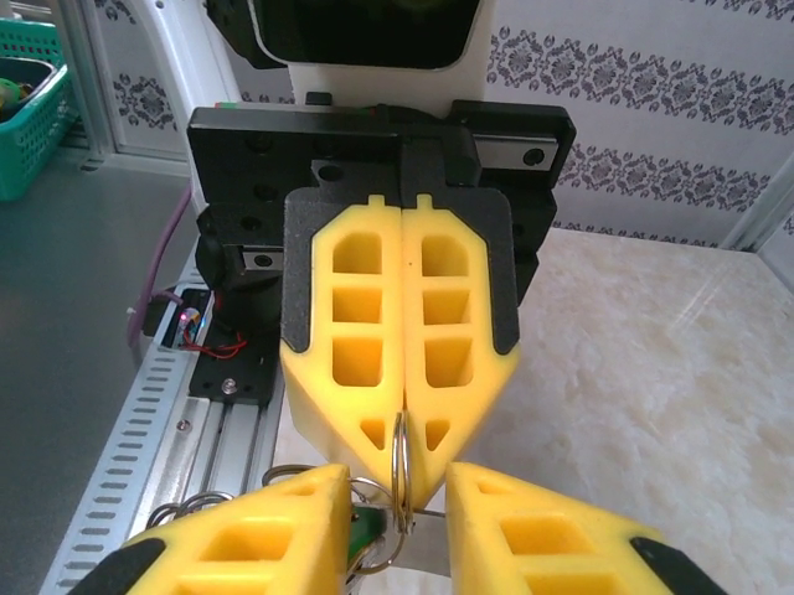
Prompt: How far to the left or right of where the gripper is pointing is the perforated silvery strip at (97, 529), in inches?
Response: 8.2 to the left

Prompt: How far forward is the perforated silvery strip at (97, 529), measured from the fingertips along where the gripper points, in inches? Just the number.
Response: 6.5

